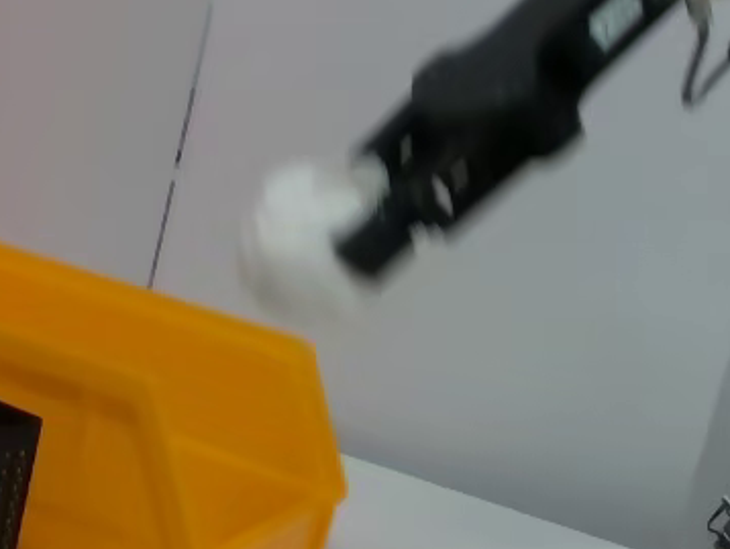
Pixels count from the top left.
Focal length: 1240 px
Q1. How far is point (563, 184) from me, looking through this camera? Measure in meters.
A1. 0.834

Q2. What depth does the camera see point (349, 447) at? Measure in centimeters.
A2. 87.7

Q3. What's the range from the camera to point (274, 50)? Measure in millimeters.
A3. 858

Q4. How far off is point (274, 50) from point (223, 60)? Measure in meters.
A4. 0.036

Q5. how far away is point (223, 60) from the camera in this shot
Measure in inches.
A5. 34.1

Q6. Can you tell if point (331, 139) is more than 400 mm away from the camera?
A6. yep

